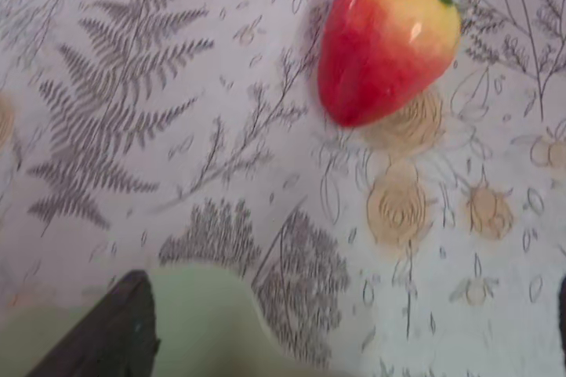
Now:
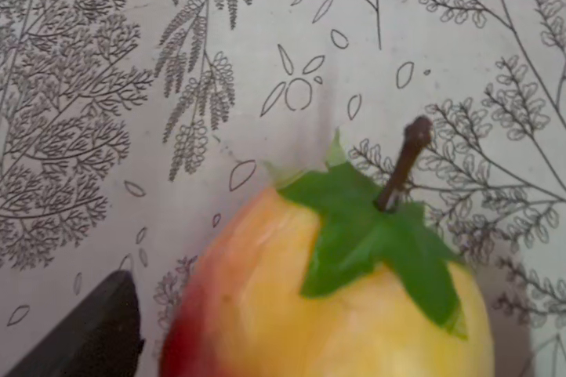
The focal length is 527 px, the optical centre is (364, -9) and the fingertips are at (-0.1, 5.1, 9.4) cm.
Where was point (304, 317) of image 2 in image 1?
out of view
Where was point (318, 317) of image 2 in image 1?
out of view
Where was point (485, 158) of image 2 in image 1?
out of view
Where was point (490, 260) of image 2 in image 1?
[468, 34]
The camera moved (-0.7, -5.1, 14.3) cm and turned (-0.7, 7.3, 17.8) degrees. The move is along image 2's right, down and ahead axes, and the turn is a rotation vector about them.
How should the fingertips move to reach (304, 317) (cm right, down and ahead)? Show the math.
In image 1: out of view, so can't triangulate
Depth ≈ 8.0 cm
Right of the camera ≈ -0.9 cm
Down from the camera ≈ 4.6 cm
Offset = (right, down, depth) - fingertips = (-0.9, 4.6, 8.0) - (-0.1, 5.1, 9.4) = (-0.8, -0.5, -1.4) cm
Would closing now pinch that exact spot? maybe
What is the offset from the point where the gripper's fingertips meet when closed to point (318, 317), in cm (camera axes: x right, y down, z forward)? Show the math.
In image 1: out of view, so can't triangulate
Depth ≈ 8.0 cm
Right of the camera ≈ -0.7 cm
Down from the camera ≈ 4.6 cm
Offset = (right, down, depth) - fingertips = (-0.7, 4.6, 8.0) - (-0.1, 5.1, 9.4) = (-0.6, -0.5, -1.4) cm
Would closing now pinch that exact spot? maybe
